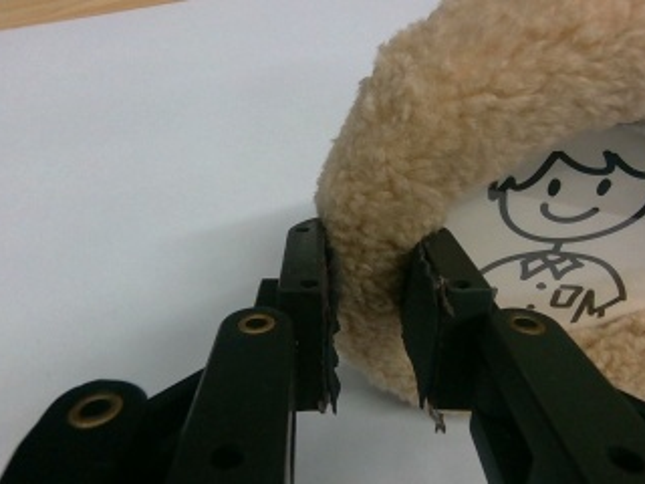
Not the pixel distance, the real one: how far is the spot at 400,190 from the spot at 392,31?
That's roughly 222 millimeters.
Between the spot at 323,331 and the spot at 275,263, how far is it?
The distance is about 102 millimeters.
how far behind the spot at 400,190, depth-wise, is the spot at 275,263?
88 millimeters more distance.
Depth to the spot at 11,23, please.
Roughly 274 millimeters from the viewpoint.
